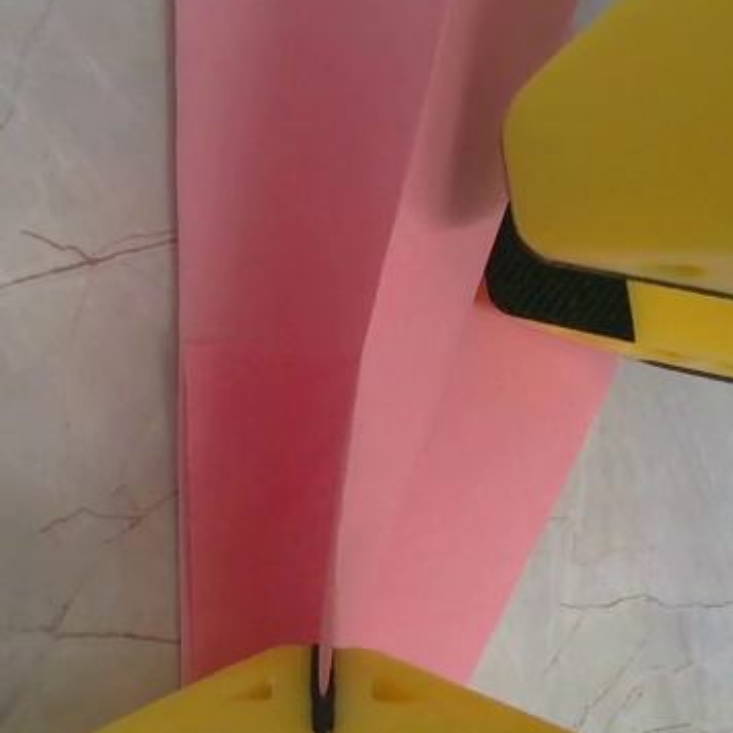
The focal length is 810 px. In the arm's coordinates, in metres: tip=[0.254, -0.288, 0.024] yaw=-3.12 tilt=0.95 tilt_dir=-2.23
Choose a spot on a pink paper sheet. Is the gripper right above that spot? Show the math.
Pink paper sheet: at (381, 431)
Where the gripper would land: (283, 687)
Offset right in the picture ≈ 0.020 m
Offset up in the picture ≈ 0.034 m
Picture right, in the arm's axes = (cos(yaw), sin(yaw)) = (cos(-3.12), sin(-3.12)) = (-1.000, -0.022)
Picture up, in the arm's axes = (-sin(yaw), cos(yaw)) = (0.022, -1.000)
Move = offset right × picture right + offset up × picture up = 0.020 × (-1.000, -0.022) + 0.034 × (0.022, -1.000) = (-0.019, -0.034) m
Goal = tip + move = (0.254, -0.288) + (-0.019, -0.034) = (0.235, -0.322) m
Distance to move = √((-0.019)² + (-0.034)²) = 0.039 m
Lined up (within 0.02 m)? 0.039 ≥ 0.02, so no
